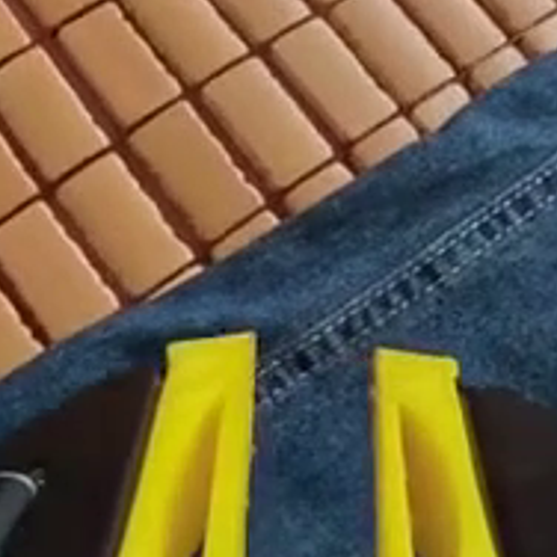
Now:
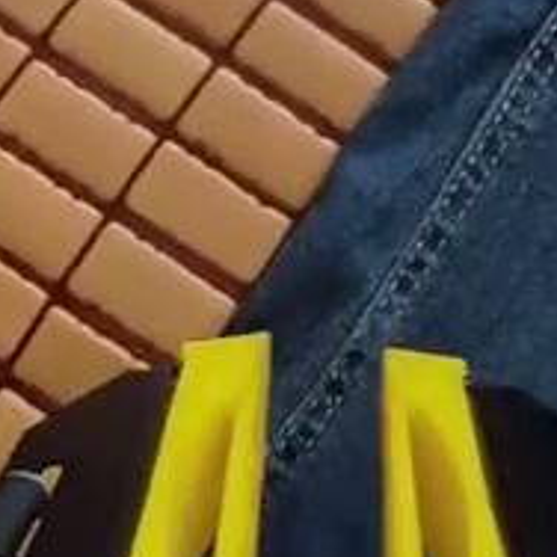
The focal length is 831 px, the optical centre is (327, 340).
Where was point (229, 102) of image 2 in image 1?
[378, 9]
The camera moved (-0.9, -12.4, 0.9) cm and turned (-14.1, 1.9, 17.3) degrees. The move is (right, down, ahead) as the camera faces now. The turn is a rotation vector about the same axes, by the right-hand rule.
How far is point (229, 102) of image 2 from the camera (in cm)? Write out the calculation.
Match in image 1: (378, 9)
Lens distortion: too large to triangulate
Depth ≈ 26.3 cm
